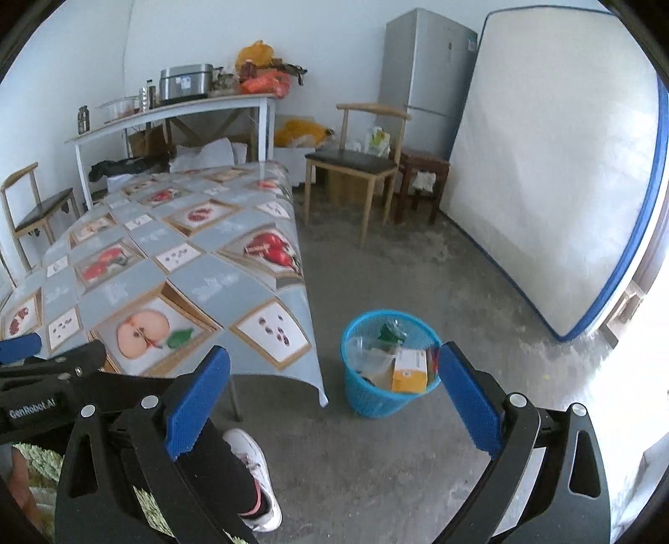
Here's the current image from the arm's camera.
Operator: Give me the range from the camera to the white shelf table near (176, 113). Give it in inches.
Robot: Approximately 33.5 in
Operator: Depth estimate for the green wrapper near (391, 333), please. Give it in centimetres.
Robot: Approximately 62.5 cm
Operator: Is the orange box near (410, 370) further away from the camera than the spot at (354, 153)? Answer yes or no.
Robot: No
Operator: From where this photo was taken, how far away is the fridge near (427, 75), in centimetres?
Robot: Approximately 142.4 cm
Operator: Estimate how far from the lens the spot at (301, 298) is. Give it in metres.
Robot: Approximately 0.318 m
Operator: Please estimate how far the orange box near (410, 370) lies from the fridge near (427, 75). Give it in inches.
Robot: Approximately 80.2 in
